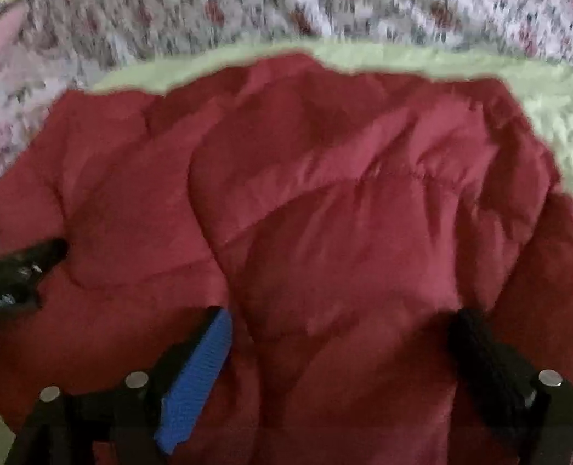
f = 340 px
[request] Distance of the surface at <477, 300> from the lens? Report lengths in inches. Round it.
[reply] ~4 in
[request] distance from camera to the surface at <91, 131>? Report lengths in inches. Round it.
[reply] ~9 in
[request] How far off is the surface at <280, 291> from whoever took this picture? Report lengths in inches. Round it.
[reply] ~4 in
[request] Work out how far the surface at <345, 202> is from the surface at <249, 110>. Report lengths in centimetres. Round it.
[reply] ~9 cm
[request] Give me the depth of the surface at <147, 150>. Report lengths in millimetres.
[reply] ~177 mm
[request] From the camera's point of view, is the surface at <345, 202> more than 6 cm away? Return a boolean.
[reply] true
